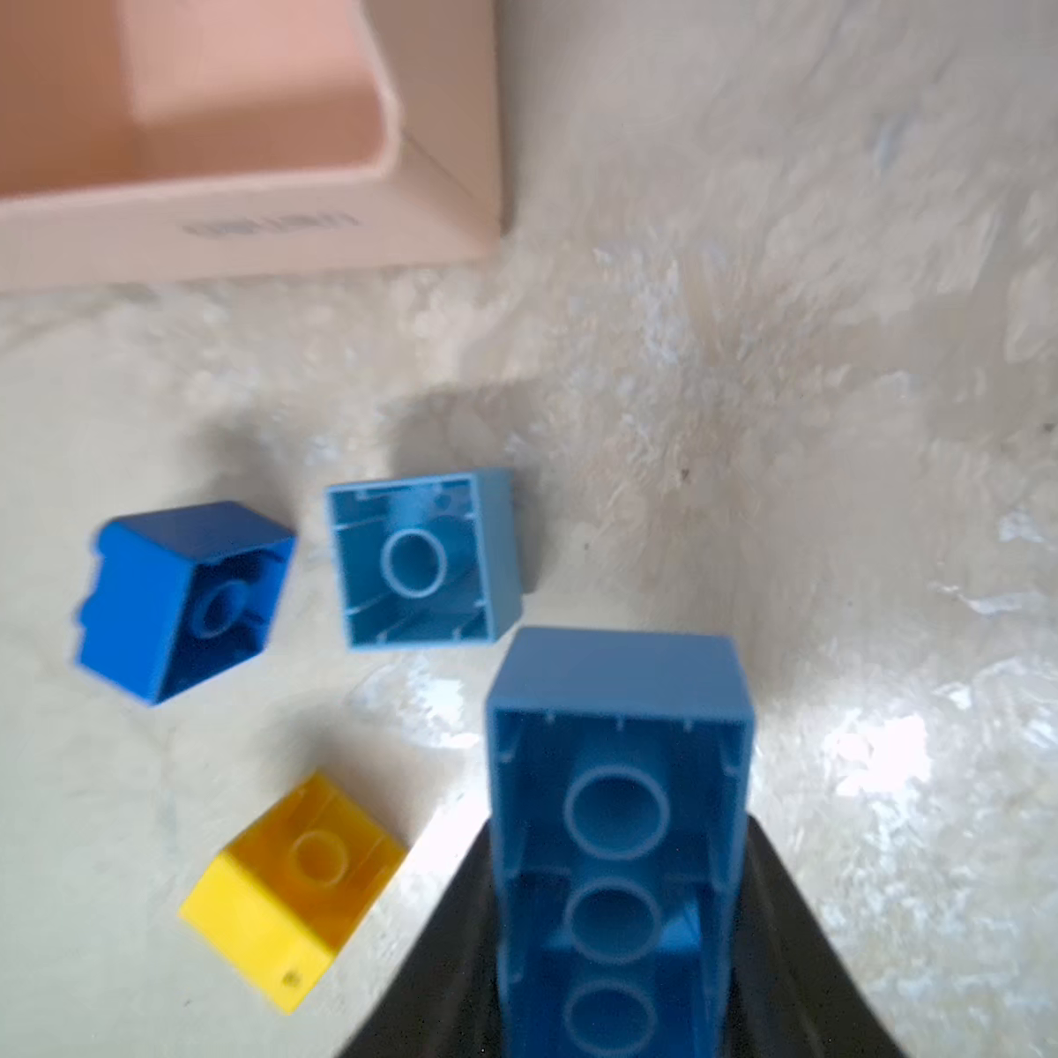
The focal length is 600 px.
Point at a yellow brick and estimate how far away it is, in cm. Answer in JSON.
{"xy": [294, 879], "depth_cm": 12.9}
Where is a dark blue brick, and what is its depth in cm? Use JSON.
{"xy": [183, 595], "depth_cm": 11.8}
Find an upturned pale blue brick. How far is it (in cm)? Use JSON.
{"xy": [422, 560], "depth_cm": 12.3}
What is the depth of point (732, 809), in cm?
7.3
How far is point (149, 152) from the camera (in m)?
0.129
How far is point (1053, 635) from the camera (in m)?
0.124
